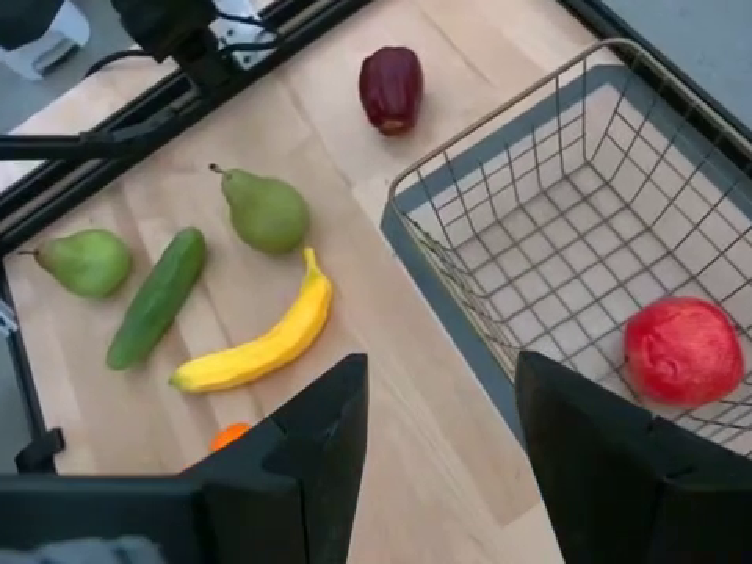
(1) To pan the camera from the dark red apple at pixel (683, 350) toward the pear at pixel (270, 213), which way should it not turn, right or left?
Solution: Right
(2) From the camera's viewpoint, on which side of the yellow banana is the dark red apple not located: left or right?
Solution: Left
